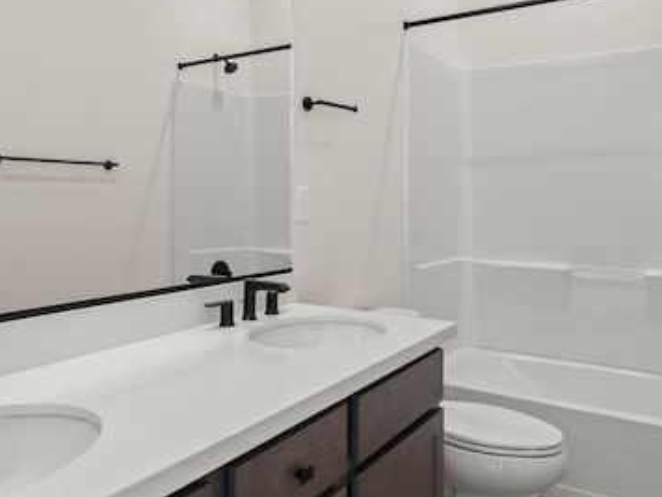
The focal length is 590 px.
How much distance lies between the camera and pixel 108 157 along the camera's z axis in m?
1.29

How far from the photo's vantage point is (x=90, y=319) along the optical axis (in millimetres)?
1274

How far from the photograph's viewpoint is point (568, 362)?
3071 mm

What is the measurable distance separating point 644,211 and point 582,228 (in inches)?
11.3

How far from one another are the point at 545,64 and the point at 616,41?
1.11 feet

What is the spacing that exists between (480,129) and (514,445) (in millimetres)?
1868

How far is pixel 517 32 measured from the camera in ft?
10.4

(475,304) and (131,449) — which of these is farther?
(475,304)

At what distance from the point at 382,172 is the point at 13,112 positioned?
5.43ft

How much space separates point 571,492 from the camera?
2486 millimetres

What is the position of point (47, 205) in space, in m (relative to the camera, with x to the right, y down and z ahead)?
(-0.57, -0.09, 1.17)

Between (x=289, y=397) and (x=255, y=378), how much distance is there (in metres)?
0.12

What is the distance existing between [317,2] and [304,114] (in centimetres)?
41

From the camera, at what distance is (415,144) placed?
110 inches

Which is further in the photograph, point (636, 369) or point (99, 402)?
point (636, 369)

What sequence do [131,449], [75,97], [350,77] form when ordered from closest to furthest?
[131,449] → [75,97] → [350,77]

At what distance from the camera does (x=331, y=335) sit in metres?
1.72

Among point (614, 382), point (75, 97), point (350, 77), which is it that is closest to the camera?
point (75, 97)

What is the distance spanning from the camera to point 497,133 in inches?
128

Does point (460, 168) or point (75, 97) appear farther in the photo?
point (460, 168)

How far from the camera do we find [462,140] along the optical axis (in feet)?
10.9

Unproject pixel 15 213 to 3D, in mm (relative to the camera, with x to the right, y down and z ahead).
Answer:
(-610, -70, 1122)

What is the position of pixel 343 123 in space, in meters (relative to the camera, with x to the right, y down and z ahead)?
(0.04, -0.48, 2.22)
